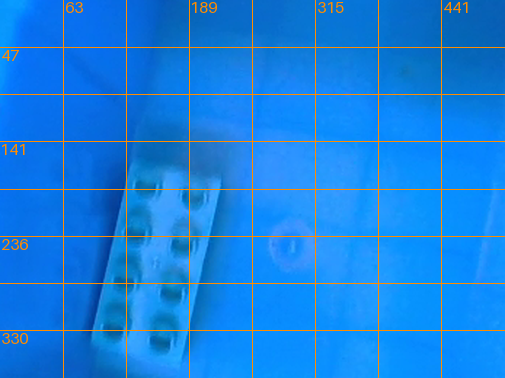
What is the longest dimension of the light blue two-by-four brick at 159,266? 6.5 cm
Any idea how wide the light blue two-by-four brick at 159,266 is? 3.1 cm
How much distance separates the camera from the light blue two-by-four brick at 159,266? 19.0 cm
